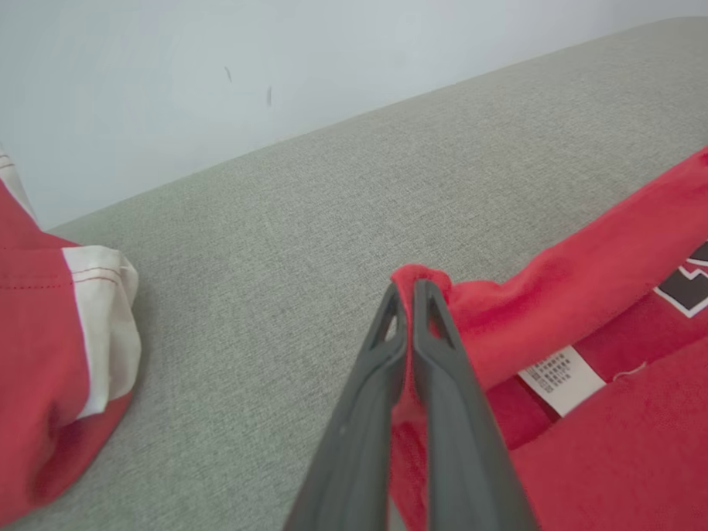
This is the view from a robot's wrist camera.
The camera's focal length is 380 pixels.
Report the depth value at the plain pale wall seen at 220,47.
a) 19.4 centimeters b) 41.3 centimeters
b
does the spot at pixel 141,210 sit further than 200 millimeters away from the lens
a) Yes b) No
a
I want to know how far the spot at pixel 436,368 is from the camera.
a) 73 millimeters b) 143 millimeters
a
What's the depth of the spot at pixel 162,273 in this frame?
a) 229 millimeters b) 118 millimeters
a
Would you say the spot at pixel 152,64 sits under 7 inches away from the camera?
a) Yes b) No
b
